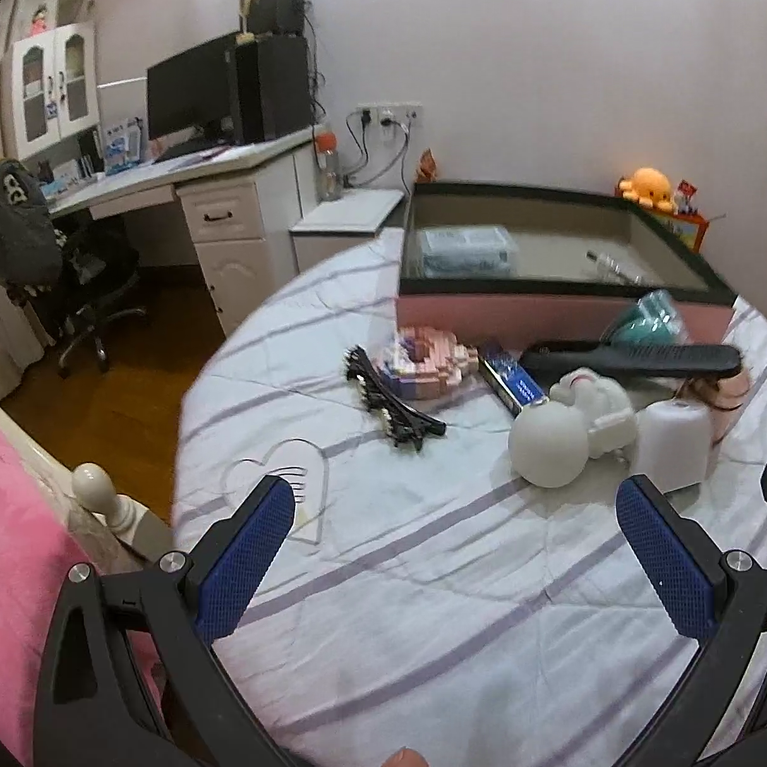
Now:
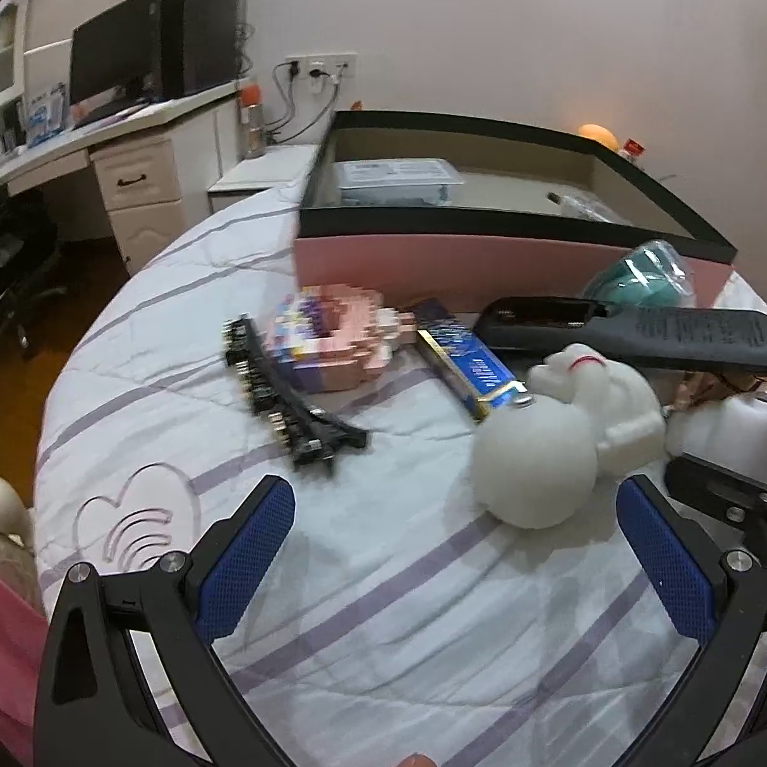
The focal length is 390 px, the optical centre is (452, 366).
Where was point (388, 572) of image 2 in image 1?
[451, 508]
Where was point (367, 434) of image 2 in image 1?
[444, 425]
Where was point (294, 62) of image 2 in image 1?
[366, 111]
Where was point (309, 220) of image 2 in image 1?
[406, 285]
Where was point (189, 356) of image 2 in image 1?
[314, 371]
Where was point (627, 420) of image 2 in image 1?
[607, 414]
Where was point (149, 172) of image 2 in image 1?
[235, 211]
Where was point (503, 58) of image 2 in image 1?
[560, 106]
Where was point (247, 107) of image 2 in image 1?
[324, 152]
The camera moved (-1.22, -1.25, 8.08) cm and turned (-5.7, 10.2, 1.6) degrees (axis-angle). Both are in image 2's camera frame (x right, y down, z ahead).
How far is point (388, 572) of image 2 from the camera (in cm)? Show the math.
In image 1: (451, 508)
Lens distortion: too large to triangulate
Depth by eye ≈ 11.2 cm
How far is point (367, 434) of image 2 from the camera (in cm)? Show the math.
In image 1: (444, 425)
Lens distortion: small
With the camera's turn undone = (444, 425) rotated by (5.7, -10.2, -1.6) degrees = (375, 388)
Disparity in y = 388 − 434 = -46 px
Pixels from centre = 388 − 366 = 22 px
Depth = (focal length × move down − pixels from centre × move ahead) ÷ disparity = (390 × (-1.25) − 22 × 8.08) ÷ (-46) = (-487.5 − 177.76) ÷ (-46) = -665.26 ÷ (-46) = 14.5 cm
